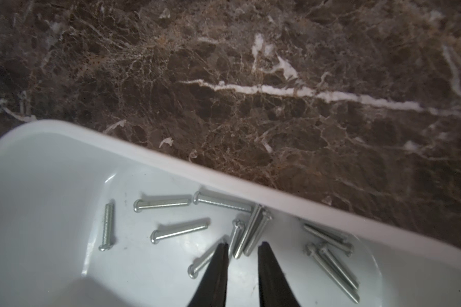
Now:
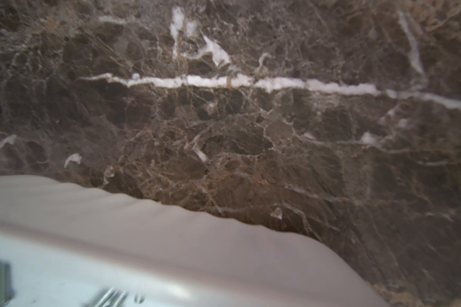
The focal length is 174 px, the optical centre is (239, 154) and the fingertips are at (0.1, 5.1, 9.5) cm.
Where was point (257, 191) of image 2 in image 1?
[311, 180]
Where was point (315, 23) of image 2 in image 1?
[370, 51]
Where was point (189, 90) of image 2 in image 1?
[263, 96]
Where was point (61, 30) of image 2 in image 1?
[168, 46]
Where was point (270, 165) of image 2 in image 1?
[324, 160]
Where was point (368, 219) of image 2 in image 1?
[407, 214]
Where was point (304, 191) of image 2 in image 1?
[352, 184]
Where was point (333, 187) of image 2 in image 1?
[377, 183]
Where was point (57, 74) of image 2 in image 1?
[162, 77]
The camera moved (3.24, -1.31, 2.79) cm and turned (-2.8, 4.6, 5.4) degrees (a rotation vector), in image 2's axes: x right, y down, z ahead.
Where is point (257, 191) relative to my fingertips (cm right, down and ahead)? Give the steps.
Same point in image 1: (311, 180)
Lens distortion: small
Corrected for the turn = (311, 180) rotated by (2.8, -4.6, -5.4) degrees = (296, 165)
Disparity in x = 296 − 257 = 39 px
Pixels from centre = 296 − 239 = 57 px
Depth = (focal length × move right − pixels from centre × move ahead) / disparity = (174 × 3.24 − 57 × 2.79) / 39 = (563.76 − 159.03) / 39 = 404.73 / 39 = 10.4 cm
Right of the camera ≈ 1.0 cm
Down from the camera ≈ 2.0 cm
Offset = (right, down, depth) − fingertips = (1.0, 2.0, 10.4) − (0.1, 5.1, 9.5) = (0.9, -3.1, 0.9) cm
Is that point where the fingertips would close? no
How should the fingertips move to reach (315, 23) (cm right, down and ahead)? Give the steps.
Same point in image 1: (370, 51)
Lens distortion: small
Corrected for the turn = (370, 51) rotated by (2.8, -4.6, -5.4) degrees = (343, 34)
Disparity in x = 343 − 315 = 28 px
Pixels from centre = 343 − 239 = 104 px
Depth = (focal length × move right − pixels from centre × move ahead) / disparity = (174 × 3.24 − 104 × 2.79) / 28 = (563.76 − 290.16) / 28 = 273.6 / 28 = 9.8 cm
Right of the camera ≈ 4.3 cm
Down from the camera ≈ -6.9 cm
Offset = (right, down, depth) − fingertips = (4.3, -6.9, 9.8) − (0.1, 5.1, 9.5) = (4.2, -12.0, 0.3) cm
Is that point where the fingertips would close? no
